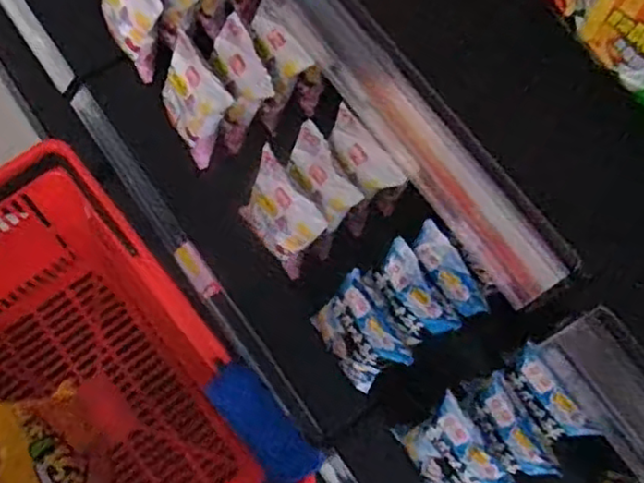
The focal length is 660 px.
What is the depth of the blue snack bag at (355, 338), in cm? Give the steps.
Edges: (350, 272), (409, 364)
Real size ~ 14.8 cm
Apparent size = sqrt((409 - 350)**2 + (364 - 272)**2) = 109 px
Depth = focal length * real size / apparent size = 660 * 14.8 / 109 = 89.6 cm
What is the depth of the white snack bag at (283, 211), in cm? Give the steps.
Edges: (265, 144), (294, 279)
Real size ~ 19.6 cm
Apparent size = sqrt((294 - 265)**2 + (279 - 144)**2) = 138 px
Depth = focal length * real size / apparent size = 660 * 19.6 / 138 = 93.7 cm
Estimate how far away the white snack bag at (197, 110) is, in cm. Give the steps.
Edges: (178, 34), (202, 170)
Real size ~ 20.7 cm
Apparent size = sqrt((202 - 178)**2 + (170 - 34)**2) = 138 px
Depth = focal length * real size / apparent size = 660 * 20.7 / 138 = 99.0 cm
